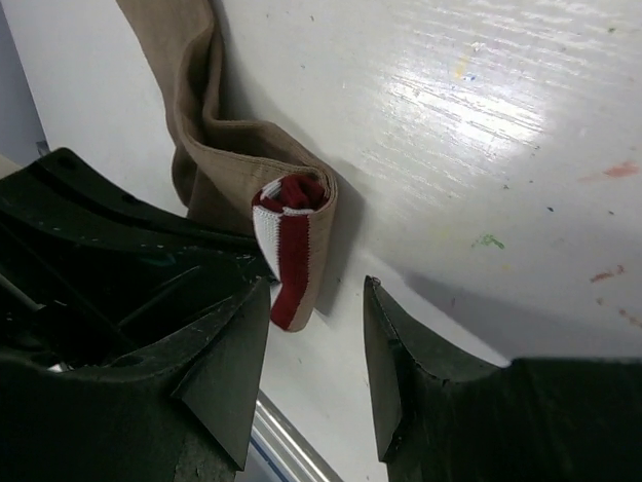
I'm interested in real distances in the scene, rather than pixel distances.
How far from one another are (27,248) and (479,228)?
6.91 inches

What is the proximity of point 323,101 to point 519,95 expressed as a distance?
2.85 inches

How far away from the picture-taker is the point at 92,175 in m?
0.195

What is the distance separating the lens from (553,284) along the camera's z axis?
4.42 inches

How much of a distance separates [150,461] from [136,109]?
27.9 centimetres

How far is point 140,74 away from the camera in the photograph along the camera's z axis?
0.853 ft

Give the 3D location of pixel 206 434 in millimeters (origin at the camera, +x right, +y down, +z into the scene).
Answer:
(-22, 37, 78)

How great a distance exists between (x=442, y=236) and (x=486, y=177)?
2.7 centimetres

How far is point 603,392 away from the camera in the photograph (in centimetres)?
3.2

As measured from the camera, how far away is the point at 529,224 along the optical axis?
0.111 meters

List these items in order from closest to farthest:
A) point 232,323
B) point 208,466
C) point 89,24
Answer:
point 208,466 < point 232,323 < point 89,24

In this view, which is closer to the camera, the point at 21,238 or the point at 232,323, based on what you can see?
the point at 232,323

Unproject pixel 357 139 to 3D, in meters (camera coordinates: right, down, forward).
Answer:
(0.013, -0.037, 0.145)

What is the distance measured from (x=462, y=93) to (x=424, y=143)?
0.019 metres

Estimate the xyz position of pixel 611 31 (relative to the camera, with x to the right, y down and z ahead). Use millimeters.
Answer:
(61, -44, 83)

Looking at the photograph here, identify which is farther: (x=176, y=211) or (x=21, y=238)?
(x=176, y=211)

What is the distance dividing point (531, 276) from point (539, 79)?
54 mm

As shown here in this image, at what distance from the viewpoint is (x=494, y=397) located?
0.124 feet

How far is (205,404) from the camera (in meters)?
0.077

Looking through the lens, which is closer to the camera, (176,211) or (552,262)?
(552,262)

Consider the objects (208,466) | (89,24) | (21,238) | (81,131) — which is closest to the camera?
(208,466)

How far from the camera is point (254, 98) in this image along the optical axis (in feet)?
0.595

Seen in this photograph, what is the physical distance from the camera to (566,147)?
97 mm
